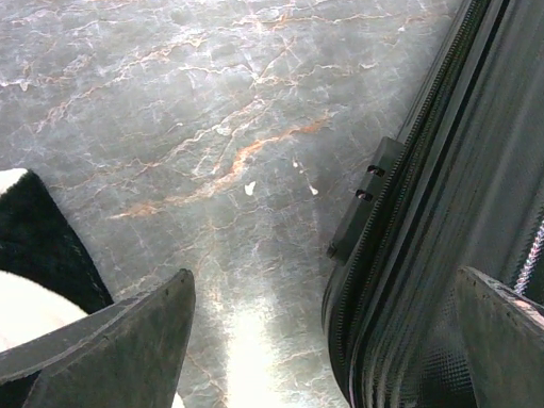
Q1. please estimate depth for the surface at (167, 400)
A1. Looks like 5.1 inches.

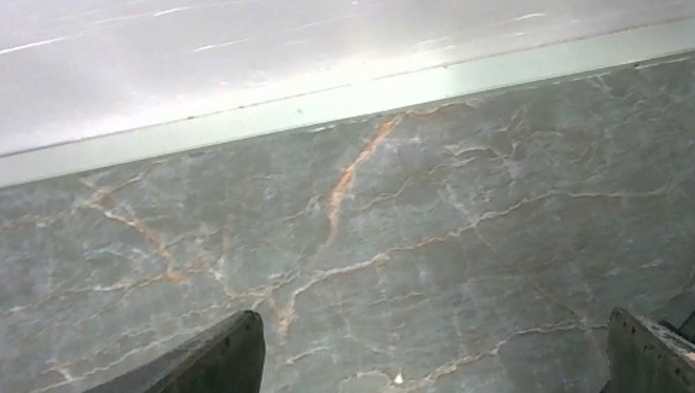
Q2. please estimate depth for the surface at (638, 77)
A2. Looks like 13.0 inches.

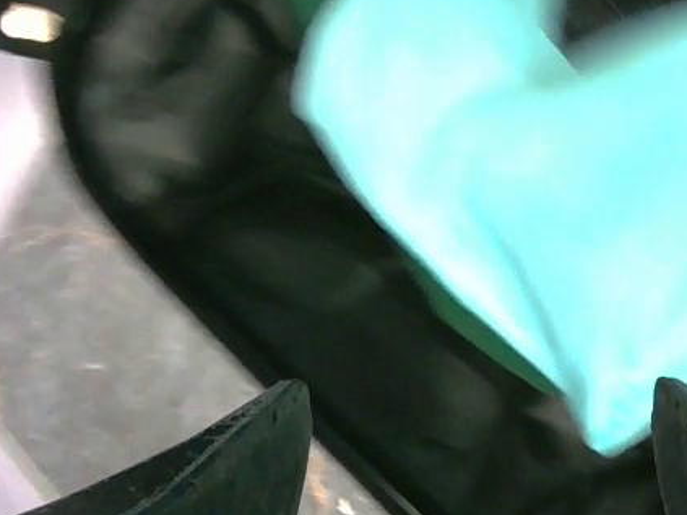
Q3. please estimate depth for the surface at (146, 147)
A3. Looks like 14.2 inches.

